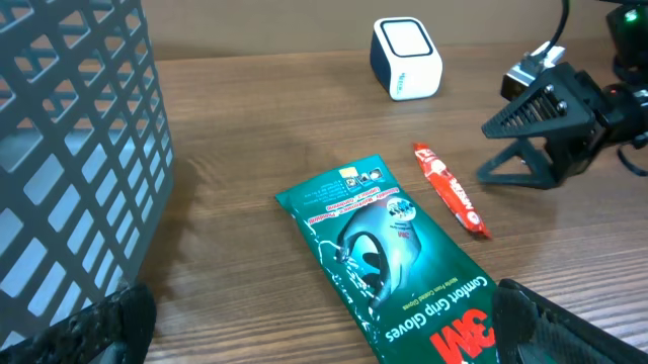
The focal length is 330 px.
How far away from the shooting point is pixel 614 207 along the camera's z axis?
38.9 cm

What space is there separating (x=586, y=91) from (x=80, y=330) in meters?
0.37

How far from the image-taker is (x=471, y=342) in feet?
0.84

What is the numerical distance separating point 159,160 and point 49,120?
153mm

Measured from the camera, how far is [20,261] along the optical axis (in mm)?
159

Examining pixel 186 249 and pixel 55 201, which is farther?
pixel 186 249

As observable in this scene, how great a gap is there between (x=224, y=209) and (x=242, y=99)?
222mm

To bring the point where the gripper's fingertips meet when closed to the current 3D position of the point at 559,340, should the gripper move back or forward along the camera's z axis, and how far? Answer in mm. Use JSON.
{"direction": "back", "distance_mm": 28}

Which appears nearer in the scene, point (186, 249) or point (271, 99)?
point (186, 249)

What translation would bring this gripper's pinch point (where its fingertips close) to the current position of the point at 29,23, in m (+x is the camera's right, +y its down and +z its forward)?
(-0.131, -0.105, 0.051)

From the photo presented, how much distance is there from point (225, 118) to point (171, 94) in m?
0.11

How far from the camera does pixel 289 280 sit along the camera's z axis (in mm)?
306

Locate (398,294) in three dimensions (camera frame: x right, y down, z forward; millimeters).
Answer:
(63, 96, 282)

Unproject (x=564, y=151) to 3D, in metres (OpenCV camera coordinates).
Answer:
(0.239, -0.032, 0.325)

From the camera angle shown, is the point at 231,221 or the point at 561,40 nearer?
the point at 231,221

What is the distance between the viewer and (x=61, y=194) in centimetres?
17.3

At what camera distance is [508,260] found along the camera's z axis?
1.091 ft

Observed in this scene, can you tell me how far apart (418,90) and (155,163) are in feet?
1.31

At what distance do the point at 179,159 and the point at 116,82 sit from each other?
197 millimetres

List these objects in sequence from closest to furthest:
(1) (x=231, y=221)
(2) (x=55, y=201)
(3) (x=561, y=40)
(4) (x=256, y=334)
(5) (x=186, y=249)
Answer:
1. (2) (x=55, y=201)
2. (4) (x=256, y=334)
3. (5) (x=186, y=249)
4. (1) (x=231, y=221)
5. (3) (x=561, y=40)

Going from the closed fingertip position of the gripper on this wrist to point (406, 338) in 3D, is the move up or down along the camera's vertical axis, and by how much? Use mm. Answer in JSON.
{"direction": "down", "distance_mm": 89}

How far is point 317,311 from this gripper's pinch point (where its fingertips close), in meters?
0.21

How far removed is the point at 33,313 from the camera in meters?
0.16

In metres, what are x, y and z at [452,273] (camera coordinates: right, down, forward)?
(0.117, 0.084, 0.301)

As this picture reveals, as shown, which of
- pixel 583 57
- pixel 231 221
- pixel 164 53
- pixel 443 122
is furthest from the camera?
pixel 583 57

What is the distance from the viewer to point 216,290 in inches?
11.65

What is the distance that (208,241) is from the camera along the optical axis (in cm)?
33.2
